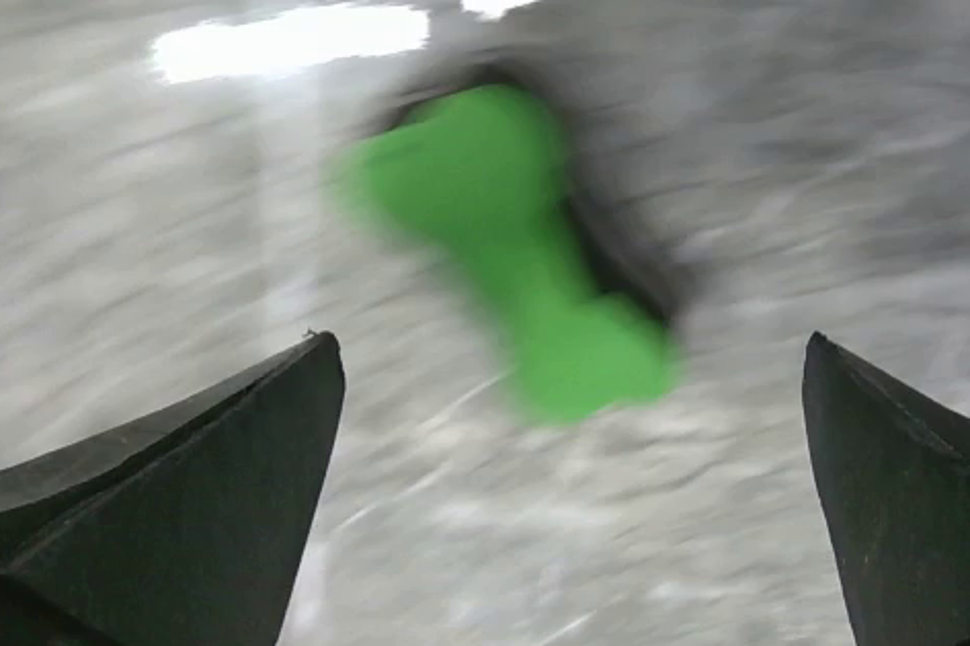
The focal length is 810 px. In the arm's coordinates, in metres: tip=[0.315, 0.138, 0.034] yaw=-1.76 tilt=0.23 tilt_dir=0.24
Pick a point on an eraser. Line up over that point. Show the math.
Eraser: pixel (509, 261)
Going straight down, the gripper lands at: (568, 358)
Gap right in the image ≈ -0.010 m
Gap up in the image ≈ 0.021 m
Image right, in the arm's axes = (cos(yaw), sin(yaw)) = (cos(-1.76), sin(-1.76)) = (-0.188, -0.982)
Image up, in the arm's axes = (-sin(yaw), cos(yaw)) = (0.982, -0.188)
Move = gap right * image right + gap up * image up = -0.010 * (-0.188, -0.982) + 0.021 * (0.982, -0.188) = (0.023, 0.006) m
Target = tip + move = (0.315, 0.138) + (0.023, 0.006) = (0.338, 0.144) m
Length of the move = sqrt(0.023^2 + 0.006^2) = 0.024 m
Lined up already (within 0.02 m)? 0.024 >= 0.02, so no
